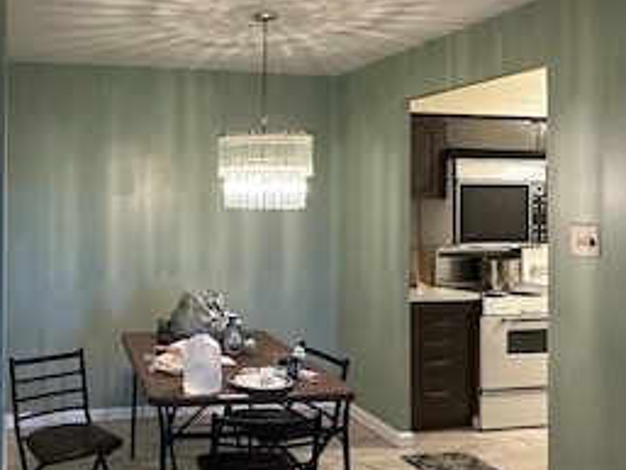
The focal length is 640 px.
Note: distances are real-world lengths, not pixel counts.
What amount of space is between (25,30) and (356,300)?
2855 mm

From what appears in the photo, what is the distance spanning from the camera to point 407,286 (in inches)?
169

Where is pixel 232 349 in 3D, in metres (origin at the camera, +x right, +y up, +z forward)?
(-0.43, -0.57, 3.28)

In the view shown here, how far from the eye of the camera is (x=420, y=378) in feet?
14.8

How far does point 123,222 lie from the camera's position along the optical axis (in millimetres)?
4258

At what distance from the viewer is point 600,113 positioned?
3045 millimetres

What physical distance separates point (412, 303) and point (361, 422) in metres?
0.96

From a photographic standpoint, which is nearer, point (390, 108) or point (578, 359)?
point (578, 359)

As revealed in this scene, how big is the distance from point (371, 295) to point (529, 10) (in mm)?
2014

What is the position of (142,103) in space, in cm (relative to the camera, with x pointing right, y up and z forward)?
(-119, 91, 427)

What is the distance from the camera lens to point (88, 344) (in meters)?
4.19

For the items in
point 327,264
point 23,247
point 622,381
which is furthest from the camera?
point 327,264

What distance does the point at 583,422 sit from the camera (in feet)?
10.5

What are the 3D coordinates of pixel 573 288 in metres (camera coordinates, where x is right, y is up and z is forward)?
(1.03, -0.21, 3.21)

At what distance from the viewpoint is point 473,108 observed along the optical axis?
16.0 feet

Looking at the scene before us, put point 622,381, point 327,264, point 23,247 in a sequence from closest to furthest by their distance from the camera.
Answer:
point 622,381 → point 23,247 → point 327,264

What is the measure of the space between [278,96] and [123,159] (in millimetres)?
1232

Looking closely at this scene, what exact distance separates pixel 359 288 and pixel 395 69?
1.49 metres

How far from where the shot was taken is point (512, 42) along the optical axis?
11.4 ft

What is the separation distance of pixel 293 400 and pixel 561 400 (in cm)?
127

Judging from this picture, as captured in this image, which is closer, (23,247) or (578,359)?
(578,359)

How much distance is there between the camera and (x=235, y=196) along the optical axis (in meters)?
3.34

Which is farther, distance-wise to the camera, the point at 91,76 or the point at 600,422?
the point at 91,76
